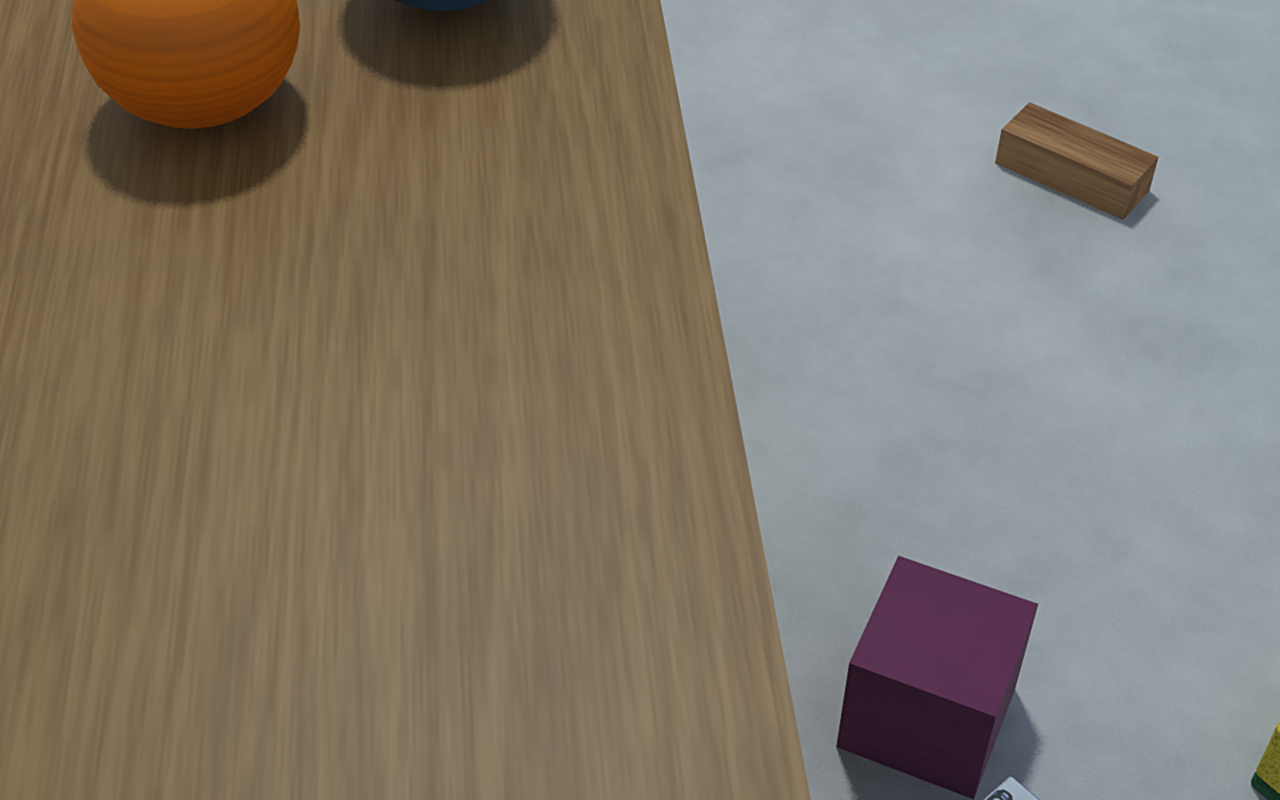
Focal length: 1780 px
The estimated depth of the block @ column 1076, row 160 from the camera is 794 millimetres.
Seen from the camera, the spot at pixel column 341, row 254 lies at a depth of 468 millimetres.
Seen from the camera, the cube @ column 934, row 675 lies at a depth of 565 millimetres.
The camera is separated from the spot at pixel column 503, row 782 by 358 millimetres.
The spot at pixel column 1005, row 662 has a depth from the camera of 569 millimetres.
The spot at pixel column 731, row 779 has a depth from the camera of 358 millimetres.
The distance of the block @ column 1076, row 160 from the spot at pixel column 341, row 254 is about 431 millimetres.
